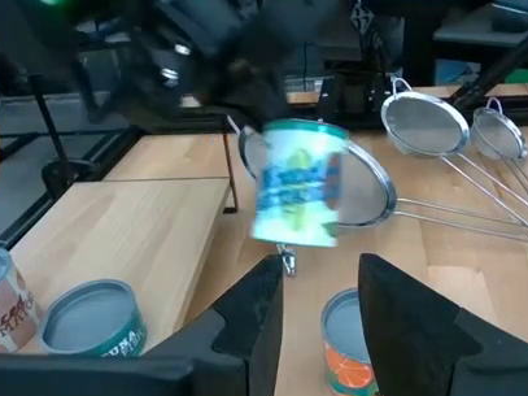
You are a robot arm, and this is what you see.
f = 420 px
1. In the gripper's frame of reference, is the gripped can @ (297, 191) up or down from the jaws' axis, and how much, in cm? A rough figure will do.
It's 4cm down in the gripper's frame.
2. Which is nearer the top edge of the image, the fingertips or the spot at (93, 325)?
The fingertips are closer to the top edge than the spot at (93, 325).
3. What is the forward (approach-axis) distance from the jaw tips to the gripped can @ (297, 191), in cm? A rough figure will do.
Close to 17cm.
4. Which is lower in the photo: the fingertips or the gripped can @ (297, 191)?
In the photo, the fingertips appear lower than the gripped can @ (297, 191).
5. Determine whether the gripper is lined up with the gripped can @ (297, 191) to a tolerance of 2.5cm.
No
